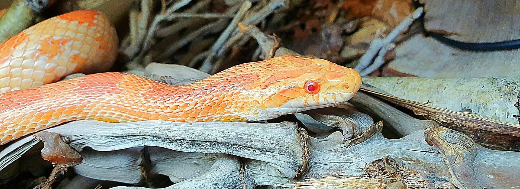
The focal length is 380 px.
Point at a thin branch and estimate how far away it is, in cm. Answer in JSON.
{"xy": [382, 44], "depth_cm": 18.8}
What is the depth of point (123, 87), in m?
0.15
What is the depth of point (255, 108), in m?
0.14
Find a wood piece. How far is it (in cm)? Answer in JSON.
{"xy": [195, 139], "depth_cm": 12.1}
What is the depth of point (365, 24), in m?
0.22
